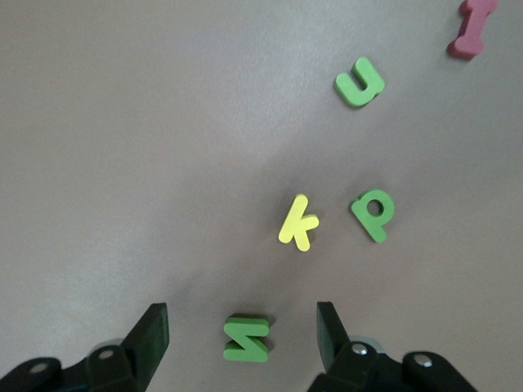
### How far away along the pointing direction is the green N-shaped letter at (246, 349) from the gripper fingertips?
2.0 inches

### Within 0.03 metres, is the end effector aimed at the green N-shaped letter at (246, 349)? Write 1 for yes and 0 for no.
0

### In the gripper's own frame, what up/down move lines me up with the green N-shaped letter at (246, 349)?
down 2.1 inches

